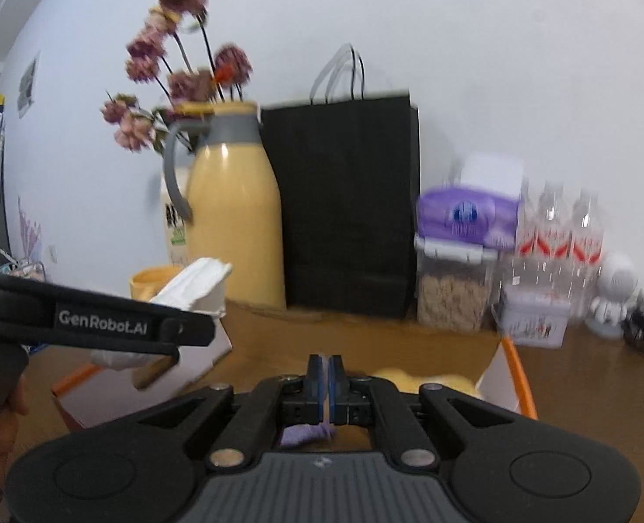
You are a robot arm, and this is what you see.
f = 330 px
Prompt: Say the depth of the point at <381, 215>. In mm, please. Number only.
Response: 446

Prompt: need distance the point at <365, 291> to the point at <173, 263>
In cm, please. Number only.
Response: 33.5

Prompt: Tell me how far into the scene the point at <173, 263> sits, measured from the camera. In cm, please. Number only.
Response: 53.2

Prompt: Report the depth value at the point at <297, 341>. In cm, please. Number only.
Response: 34.2

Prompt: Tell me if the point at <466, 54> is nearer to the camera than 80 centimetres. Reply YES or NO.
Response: YES.

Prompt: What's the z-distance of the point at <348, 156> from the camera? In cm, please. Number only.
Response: 44.8

